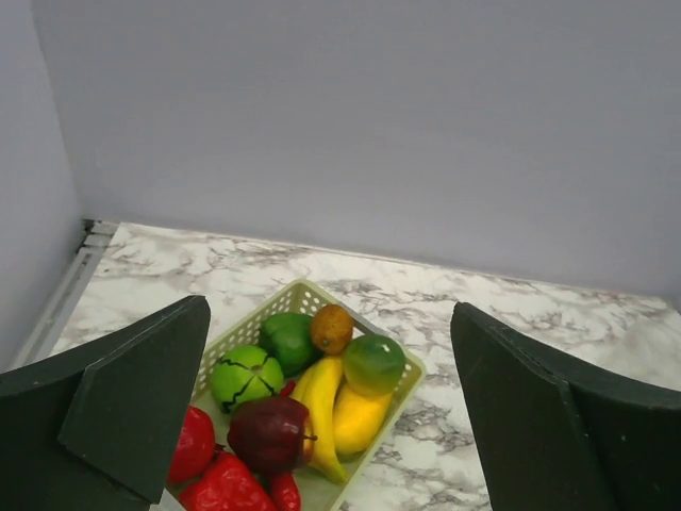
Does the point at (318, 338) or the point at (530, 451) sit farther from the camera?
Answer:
The point at (318, 338)
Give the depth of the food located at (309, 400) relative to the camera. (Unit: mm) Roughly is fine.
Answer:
454 mm
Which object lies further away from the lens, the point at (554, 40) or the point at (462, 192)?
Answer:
The point at (462, 192)
